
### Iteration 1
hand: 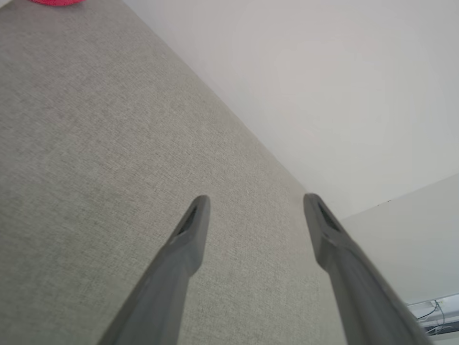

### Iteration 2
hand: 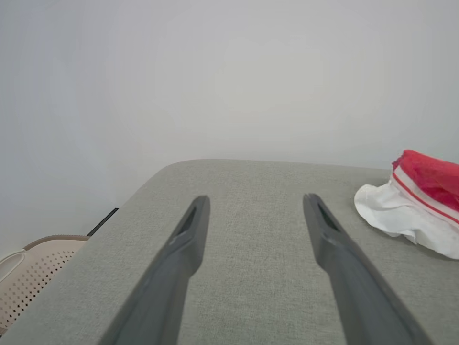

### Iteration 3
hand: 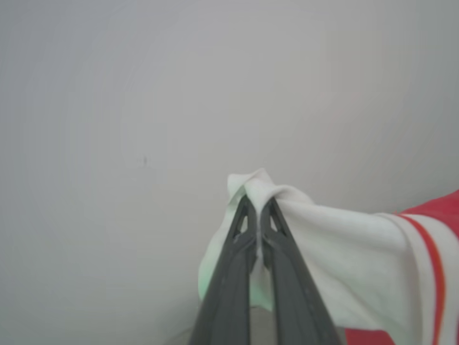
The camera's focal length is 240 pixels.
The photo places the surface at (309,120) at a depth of 38.2 cm.
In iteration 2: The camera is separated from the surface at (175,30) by 52.2 cm.
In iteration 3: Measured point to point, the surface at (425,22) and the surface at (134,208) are 57.0 cm apart.
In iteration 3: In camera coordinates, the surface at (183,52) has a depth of 32.1 cm.
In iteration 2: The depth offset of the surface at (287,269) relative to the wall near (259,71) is -27.2 cm.
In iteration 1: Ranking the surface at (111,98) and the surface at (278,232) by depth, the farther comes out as the surface at (278,232).
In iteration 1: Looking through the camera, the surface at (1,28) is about 18.8 cm away.
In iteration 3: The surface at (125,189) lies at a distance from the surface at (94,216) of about 8.2 cm.
